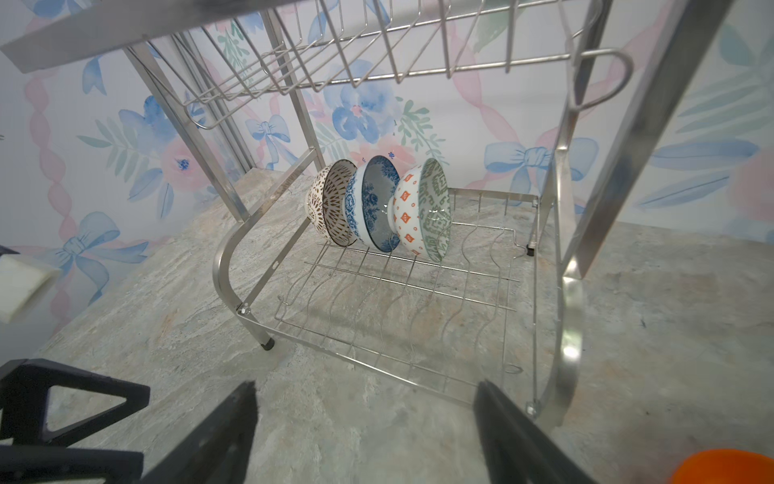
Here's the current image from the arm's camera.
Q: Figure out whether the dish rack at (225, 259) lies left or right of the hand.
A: left
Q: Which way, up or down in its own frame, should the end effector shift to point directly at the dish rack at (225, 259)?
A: down
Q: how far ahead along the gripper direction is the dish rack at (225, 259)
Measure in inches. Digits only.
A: 7.5
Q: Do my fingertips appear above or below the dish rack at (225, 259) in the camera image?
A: below
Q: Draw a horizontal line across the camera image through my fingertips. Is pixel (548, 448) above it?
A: no
